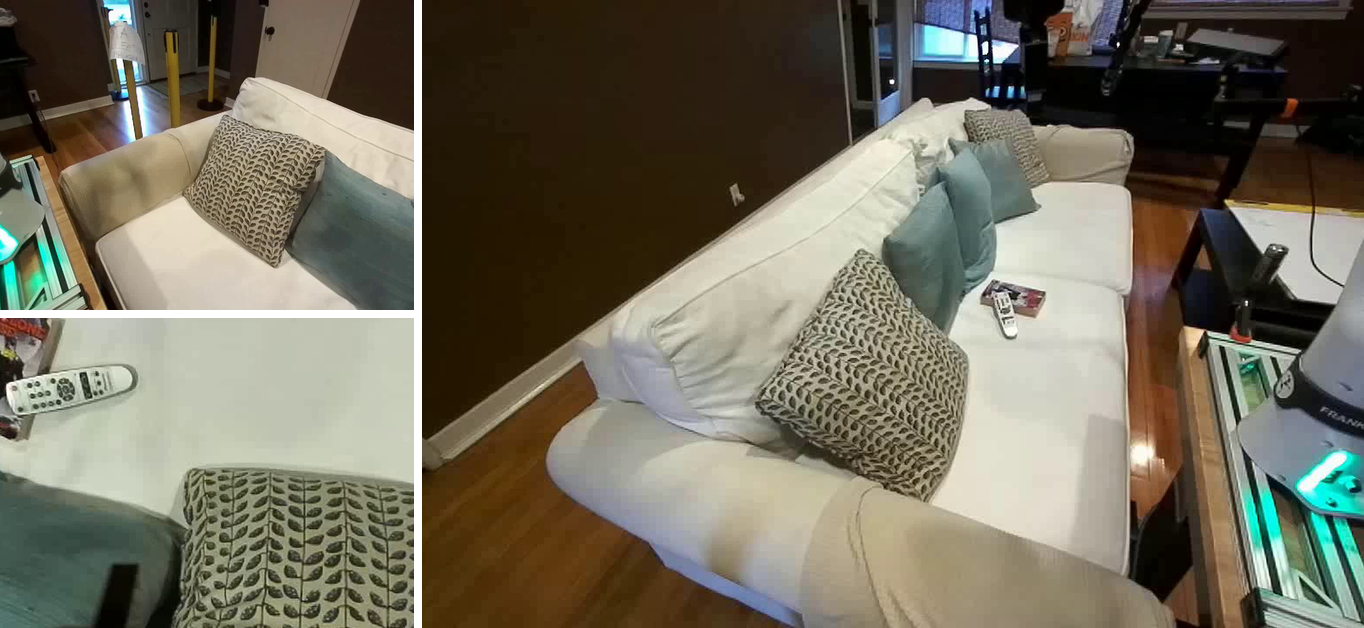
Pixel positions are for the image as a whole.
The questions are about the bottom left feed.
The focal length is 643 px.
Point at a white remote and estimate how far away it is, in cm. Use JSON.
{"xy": [70, 389], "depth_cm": 83.8}
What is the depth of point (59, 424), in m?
0.88
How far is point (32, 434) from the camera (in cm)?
89.4
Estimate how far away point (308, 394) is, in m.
0.79
